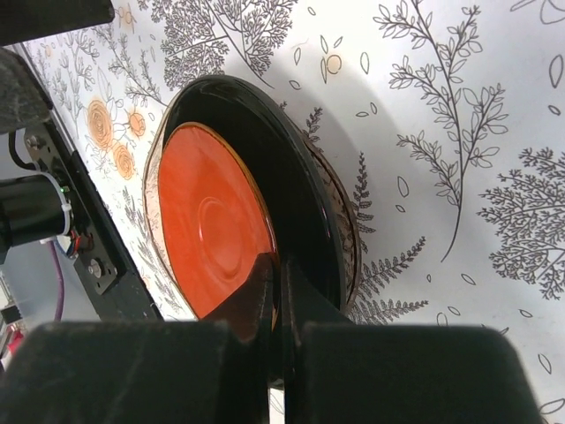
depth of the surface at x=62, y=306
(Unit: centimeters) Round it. About 42 centimeters
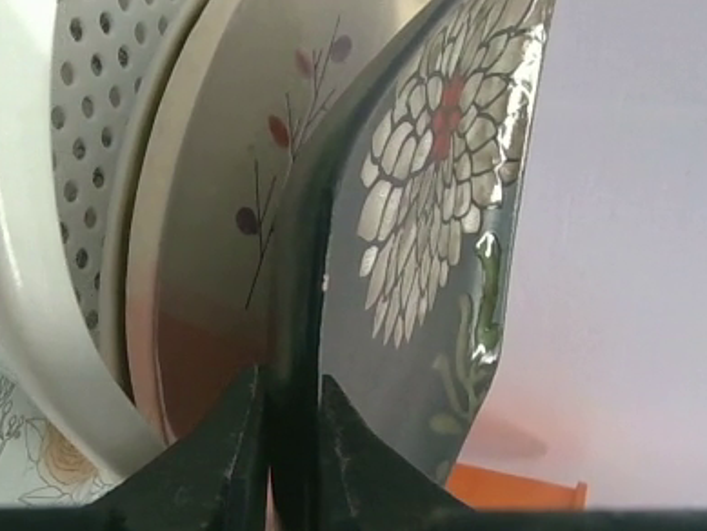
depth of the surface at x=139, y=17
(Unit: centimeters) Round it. About 21 centimeters
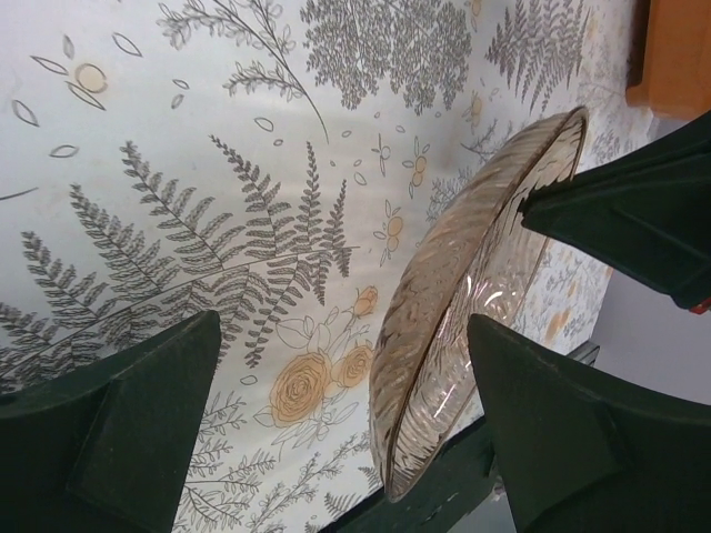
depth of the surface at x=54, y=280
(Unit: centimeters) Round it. About 13 centimeters
